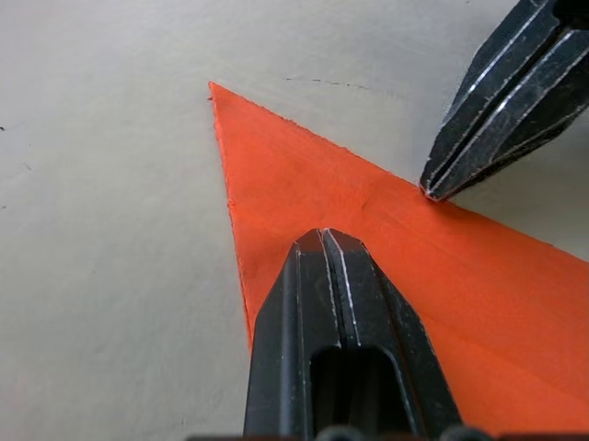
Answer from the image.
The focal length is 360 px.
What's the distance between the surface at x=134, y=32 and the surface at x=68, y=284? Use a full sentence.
The real-world distance between the surface at x=134, y=32 and the surface at x=68, y=284 is approximately 104 millimeters.
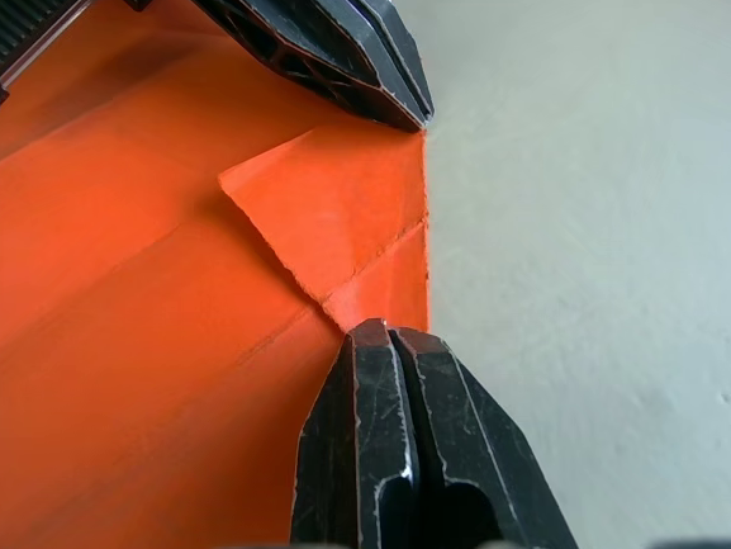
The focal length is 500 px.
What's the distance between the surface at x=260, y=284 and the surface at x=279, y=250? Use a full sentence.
The real-world distance between the surface at x=260, y=284 and the surface at x=279, y=250 is approximately 10 millimeters.
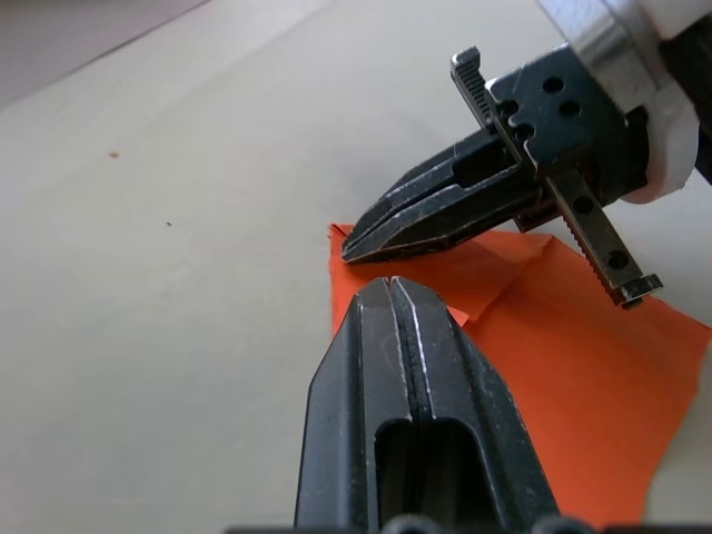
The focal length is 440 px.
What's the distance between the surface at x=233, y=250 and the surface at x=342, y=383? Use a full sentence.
The real-world distance between the surface at x=233, y=250 and the surface at x=342, y=383 is approximately 129 millimeters.
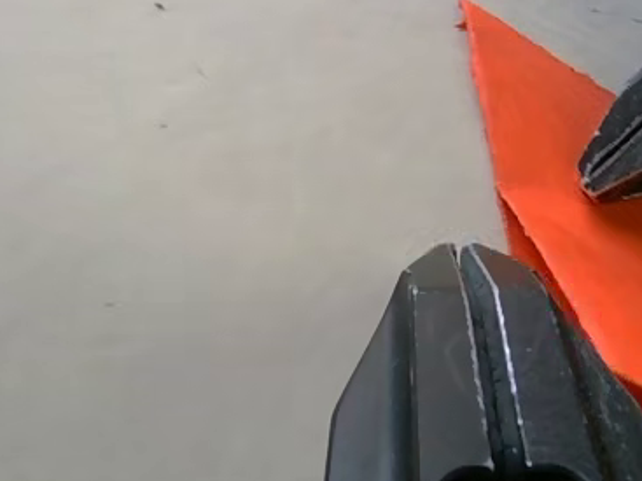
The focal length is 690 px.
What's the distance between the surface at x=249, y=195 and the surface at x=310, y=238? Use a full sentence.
The real-world distance between the surface at x=249, y=195 and the surface at x=310, y=238 is approximately 15 millimeters.
